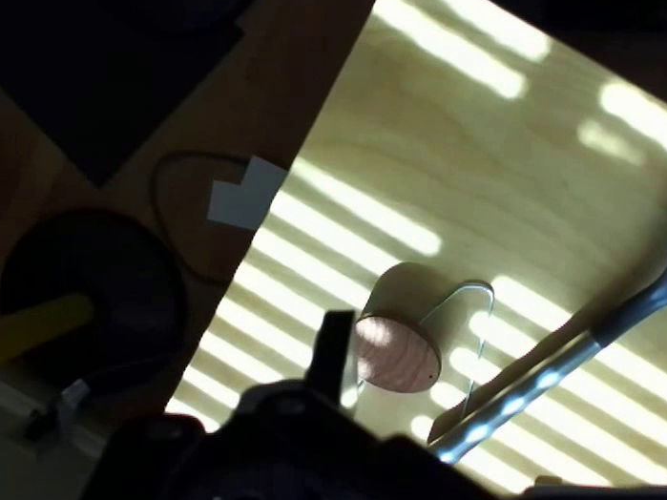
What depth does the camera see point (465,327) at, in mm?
498 millimeters.
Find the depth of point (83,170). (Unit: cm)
About 141.3 centimeters from the camera.
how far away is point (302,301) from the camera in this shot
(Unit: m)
Roughly 0.519 meters from the viewpoint.
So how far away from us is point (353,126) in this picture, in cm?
Roughly 49.0 centimeters from the viewpoint.
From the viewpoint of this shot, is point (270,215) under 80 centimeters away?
Yes
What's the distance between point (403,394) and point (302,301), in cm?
About 10.2 centimeters apart.
